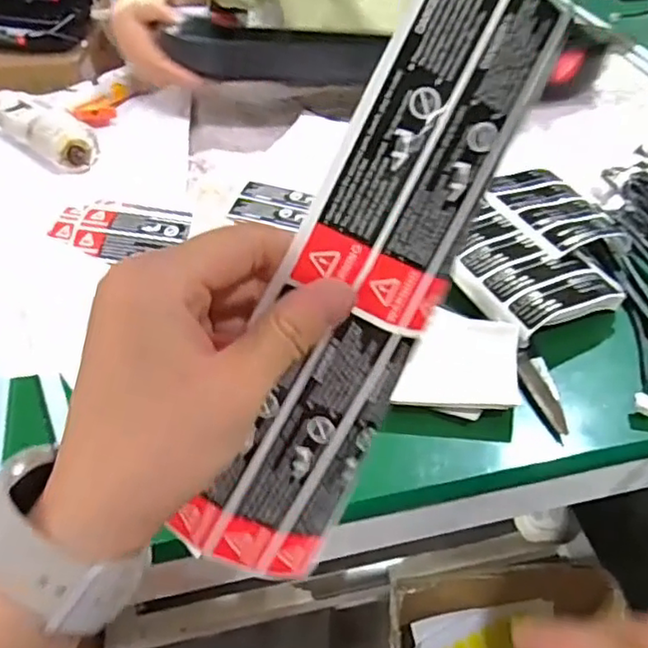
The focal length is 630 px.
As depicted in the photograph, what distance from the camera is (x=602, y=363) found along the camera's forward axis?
412mm

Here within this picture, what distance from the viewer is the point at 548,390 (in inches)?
15.35

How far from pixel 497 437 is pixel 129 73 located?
58.0 cm

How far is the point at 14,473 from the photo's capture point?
0.208 metres

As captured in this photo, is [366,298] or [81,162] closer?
[366,298]

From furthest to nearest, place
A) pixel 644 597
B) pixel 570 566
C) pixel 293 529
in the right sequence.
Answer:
pixel 644 597 > pixel 570 566 > pixel 293 529

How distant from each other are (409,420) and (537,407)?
0.079 metres

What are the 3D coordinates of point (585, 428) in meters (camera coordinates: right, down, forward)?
(0.157, 0.063, 0.373)

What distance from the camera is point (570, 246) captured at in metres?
0.447

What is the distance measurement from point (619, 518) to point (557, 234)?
36.28 inches

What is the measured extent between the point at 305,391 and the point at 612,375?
25.6 centimetres

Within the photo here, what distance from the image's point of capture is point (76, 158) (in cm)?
60.5

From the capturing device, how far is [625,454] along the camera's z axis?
368 mm

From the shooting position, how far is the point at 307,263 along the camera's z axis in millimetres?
219

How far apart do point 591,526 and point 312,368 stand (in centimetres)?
116.4

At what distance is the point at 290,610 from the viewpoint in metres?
1.033

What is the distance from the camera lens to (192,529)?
26.3 centimetres

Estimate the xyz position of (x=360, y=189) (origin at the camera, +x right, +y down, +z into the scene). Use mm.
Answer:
(12, -45, 212)

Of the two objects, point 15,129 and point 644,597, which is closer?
point 15,129

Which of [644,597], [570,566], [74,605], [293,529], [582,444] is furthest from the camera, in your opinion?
[644,597]

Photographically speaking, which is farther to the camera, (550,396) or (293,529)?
(550,396)

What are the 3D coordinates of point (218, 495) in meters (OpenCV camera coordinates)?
(-0.042, 0.069, 0.255)

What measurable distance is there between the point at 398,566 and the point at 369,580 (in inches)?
2.24
